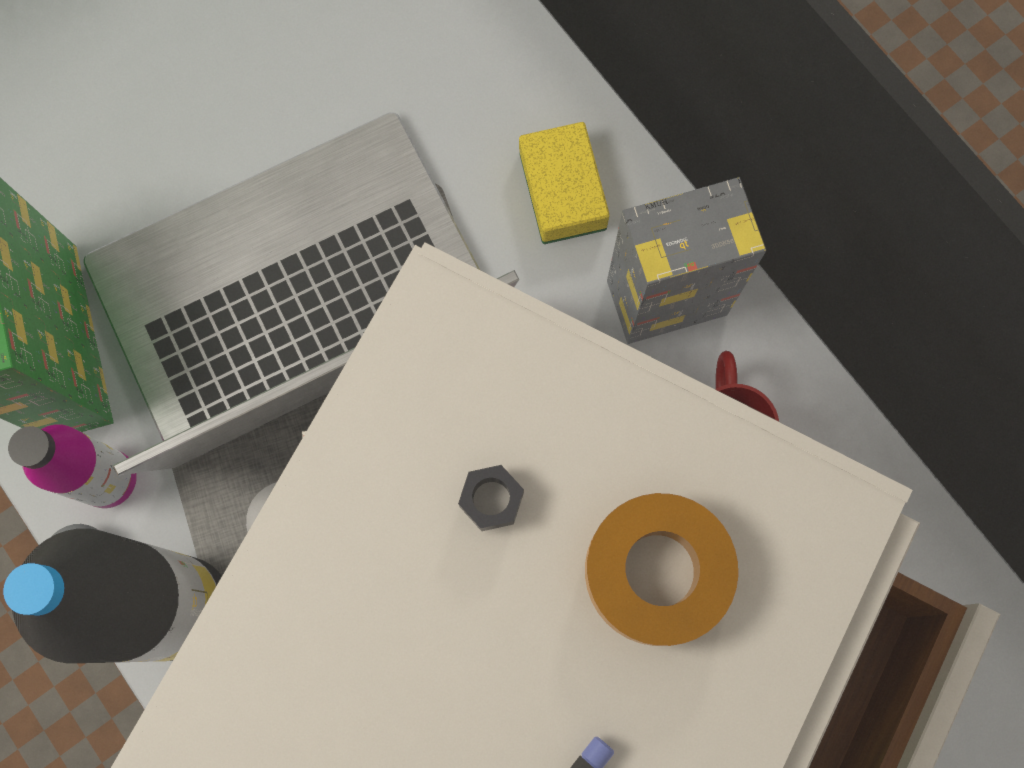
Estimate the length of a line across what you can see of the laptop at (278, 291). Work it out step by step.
True span ≈ 31.5 cm
Edges: (128, 362), (449, 212)
Apparent span = √((449 - 128)² + (362 - 212)²) = 354 px
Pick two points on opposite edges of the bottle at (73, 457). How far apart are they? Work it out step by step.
True span ≈ 5.1 cm
Edges: (61, 495), (82, 433)
Apparent span = √((82 - 61)² + (495 - 433)²) = 65 px
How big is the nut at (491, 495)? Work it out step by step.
True span ≈ 2.9 cm
Edges: (480, 529), (501, 465)
Apparent span = √((501 - 480)² + (529 - 465)²) = 67 px
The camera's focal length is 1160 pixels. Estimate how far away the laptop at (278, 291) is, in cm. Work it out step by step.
Distance from the camera = focal length · true span / apparent span = 1160 · 31.5 / 354 = 103.2 cm
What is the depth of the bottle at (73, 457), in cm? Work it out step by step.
Distance from the camera = focal length · true span / apparent span = 1160 · 5.1 / 65 = 91.0 cm
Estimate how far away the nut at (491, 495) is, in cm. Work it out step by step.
Distance from the camera = focal length · true span / apparent span = 1160 · 2.9 / 67 = 50.2 cm
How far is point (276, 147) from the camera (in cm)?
109.1
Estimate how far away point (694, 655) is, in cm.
50.9
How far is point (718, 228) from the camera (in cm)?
88.2
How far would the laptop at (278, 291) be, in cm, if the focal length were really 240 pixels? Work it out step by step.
Distance from the camera = focal length · true span / apparent span = 240 · 31.5 / 354 = 21.4 cm
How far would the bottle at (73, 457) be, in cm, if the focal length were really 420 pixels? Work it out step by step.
Distance from the camera = focal length · true span / apparent span = 420 · 5.1 / 65 = 33.0 cm
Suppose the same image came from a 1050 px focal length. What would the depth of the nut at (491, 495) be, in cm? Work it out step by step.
Distance from the camera = focal length · true span / apparent span = 1050 · 2.9 / 67 = 45.4 cm
